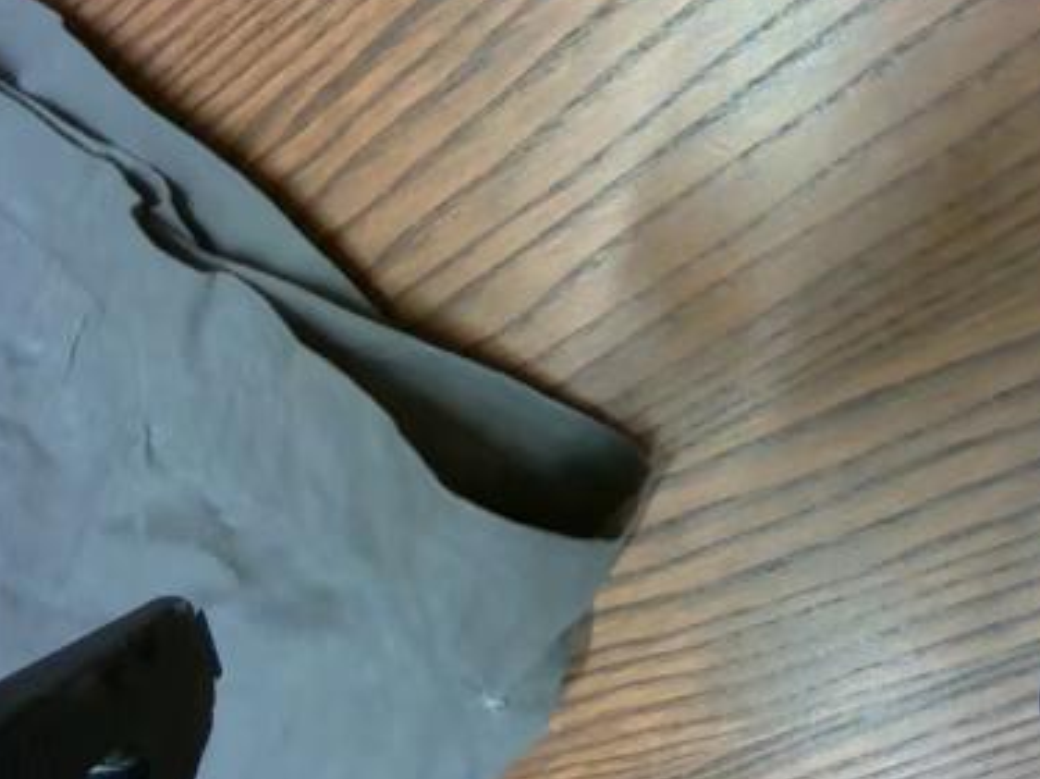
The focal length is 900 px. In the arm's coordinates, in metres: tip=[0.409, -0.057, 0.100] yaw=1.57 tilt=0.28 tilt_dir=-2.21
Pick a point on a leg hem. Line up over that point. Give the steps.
Leg hem: pixel (503, 450)
Spot straight below the gripper: (743, 357)
Offset right in the picture ≈ -0.056 m
Offset up in the picture ≈ -0.027 m
Picture right, in the arm's axes = (cos(yaw), sin(yaw)) = (cos(1.57), sin(1.57)) = (0.001, 1.000)
Picture up, in the arm's axes = (-sin(yaw), cos(yaw)) = (-1.000, 0.001)
Move = offset right * picture right + offset up * picture up = -0.056 * (0.001, 1.000) + (-0.027) * (-1.000, 0.001) = (0.027, -0.056) m
Goal = tip + move = (0.409, -0.057) + (0.027, -0.056) = (0.436, -0.113) m
Distance to move = sqrt(0.027^2 + (-0.056)^2) = 0.062 m
Lined up already (within 0.02 m)? 0.062 >= 0.02, so no
